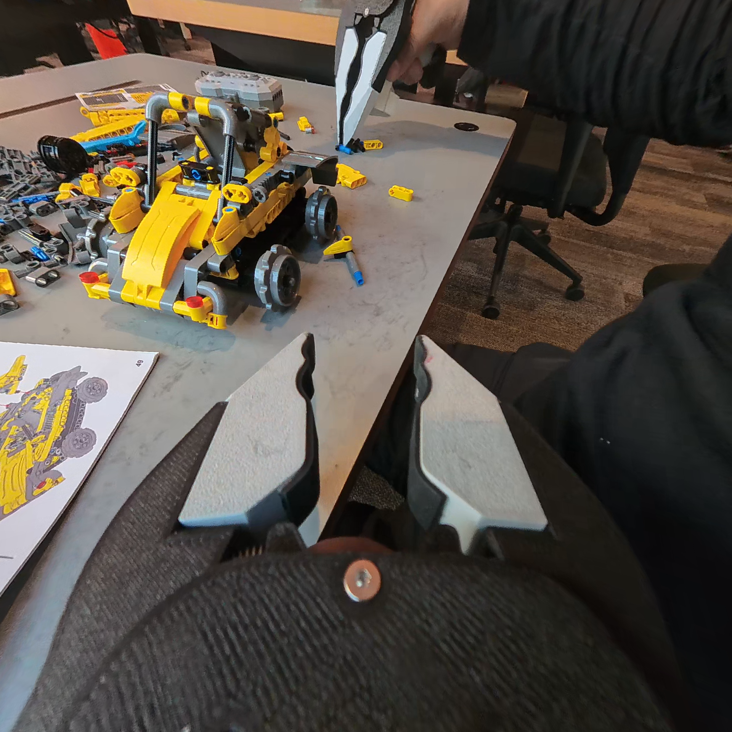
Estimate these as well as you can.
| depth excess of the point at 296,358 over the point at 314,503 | 3.3 centimeters. |
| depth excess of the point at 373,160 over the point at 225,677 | 31.4 centimeters. |
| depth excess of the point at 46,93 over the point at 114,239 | 26.8 centimeters. |
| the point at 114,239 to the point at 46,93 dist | 52.6 centimeters. |
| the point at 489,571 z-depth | 5.1 centimeters. |
